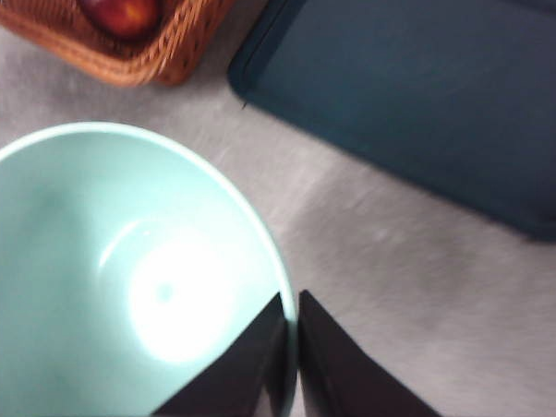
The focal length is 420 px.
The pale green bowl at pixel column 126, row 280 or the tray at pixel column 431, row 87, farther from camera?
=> tray
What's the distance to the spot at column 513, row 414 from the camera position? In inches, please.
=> 8.9
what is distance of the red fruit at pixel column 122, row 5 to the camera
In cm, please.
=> 31.1
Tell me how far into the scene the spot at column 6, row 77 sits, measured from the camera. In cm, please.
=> 40.0
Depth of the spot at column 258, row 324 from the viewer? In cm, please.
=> 10.0
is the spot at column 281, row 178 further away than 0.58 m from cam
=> no
